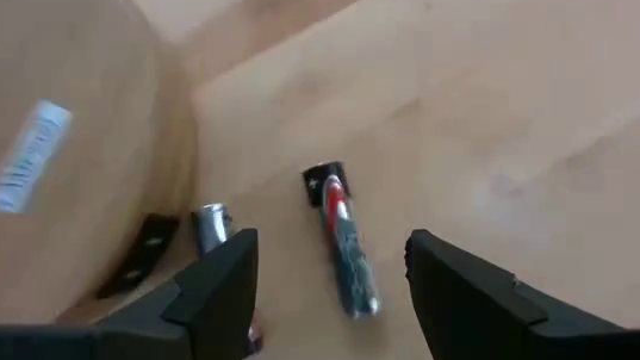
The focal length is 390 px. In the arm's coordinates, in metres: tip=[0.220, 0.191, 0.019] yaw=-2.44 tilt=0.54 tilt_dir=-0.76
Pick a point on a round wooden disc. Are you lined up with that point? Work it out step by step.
Round wooden disc: pixel (35, 36)
Going straight down, the gripper lands at: (336, 250)
Error right in the image ~ -0.097 m
Error up in the image ~ 0.069 m
Image right, in the arm's axes = (cos(yaw), sin(yaw)) = (cos(-2.44), sin(-2.44)) = (-0.764, -0.645)
Image up, in the arm's axes = (-sin(yaw), cos(yaw)) = (0.645, -0.764)
Move = error right * image right + error up * image up = -0.097 * (-0.764, -0.645) + 0.069 * (0.645, -0.764) = (0.119, 0.010) m
Target = tip + move = (0.220, 0.191) + (0.119, 0.010) = (0.339, 0.201) m
Distance to move = sqrt(0.119**2 + 0.010**2) = 0.119 m
Lined up (within 0.02 m)? 0.119 >= 0.02, so no
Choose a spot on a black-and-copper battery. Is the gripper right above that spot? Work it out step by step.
Black-and-copper battery: pixel (327, 185)
Going straight down, the gripper lands at: (336, 250)
Error right in the image ~ -0.003 m
Error up in the image ~ 0.022 m
Image right, in the arm's axes = (cos(yaw), sin(yaw)) = (cos(-2.44), sin(-2.44)) = (-0.764, -0.645)
Image up, in the arm's axes = (-sin(yaw), cos(yaw)) = (0.645, -0.764)
Move = error right * image right + error up * image up = -0.003 * (-0.764, -0.645) + 0.022 * (0.645, -0.764) = (0.016, -0.015) m
Target = tip + move = (0.220, 0.191) + (0.016, -0.015) = (0.236, 0.176) m
Distance to move = sqrt(0.016**2 + (-0.015)**2) = 0.022 m
Lined up (within 0.02 m)? 0.022 >= 0.02, so no
